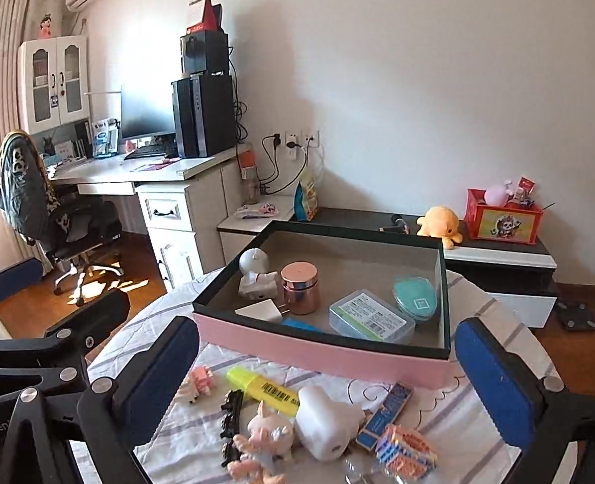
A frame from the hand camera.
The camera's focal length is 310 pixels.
The surface at (263,386) is how far from the camera (centimetres)? -> 28.0 centimetres
The copper jar @ (300,286) is how far from the camera (centimetres)? -> 37.1 centimetres
The pink-sided box @ (331,354) is how far from the camera (centimetres)? -> 29.0 centimetres
The small doll @ (262,444) is how far from the camera (centimetres)? -> 20.7 centimetres
The low cabinet @ (493,254) is how far from the camera (centimetres)? -> 104.5 centimetres
